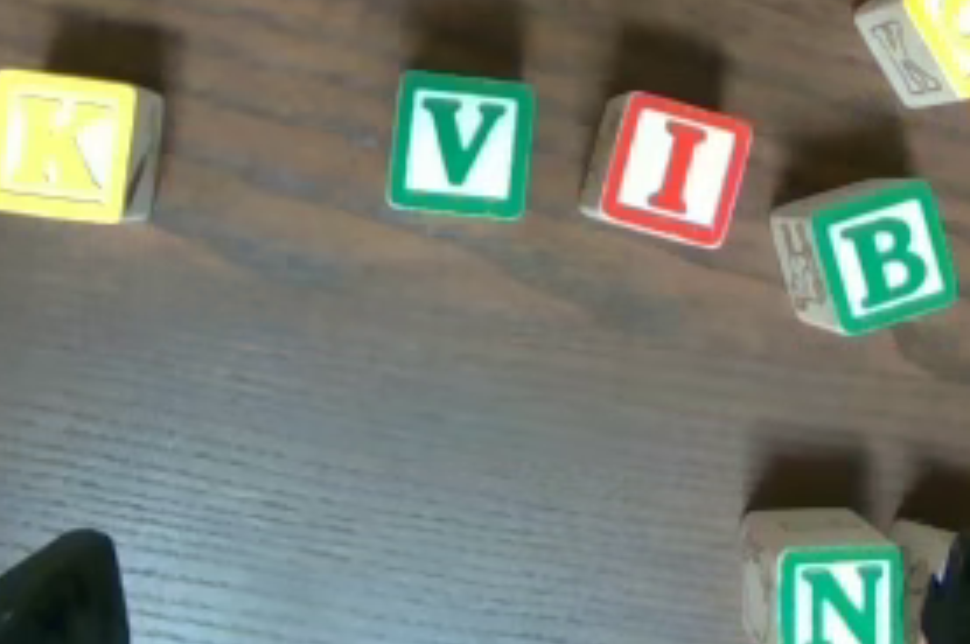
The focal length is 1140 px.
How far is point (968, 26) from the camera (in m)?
0.264
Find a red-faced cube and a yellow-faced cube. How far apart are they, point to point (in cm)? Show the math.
Red-faced cube: pixel (670, 155), depth ≈ 25.7 cm
Yellow-faced cube: pixel (957, 26), depth ≈ 26.4 cm
Gap in the image plane ≈ 7.4 cm
Depth gap = 26.4 - 25.7 = 0.7 cm
Total distance = sqrt(gap in the image plane^2 + depth gap^2) = sqrt(7.4^2 + 0.7^2) = 7.4 cm
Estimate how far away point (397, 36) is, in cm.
27.9
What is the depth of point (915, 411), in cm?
29.4
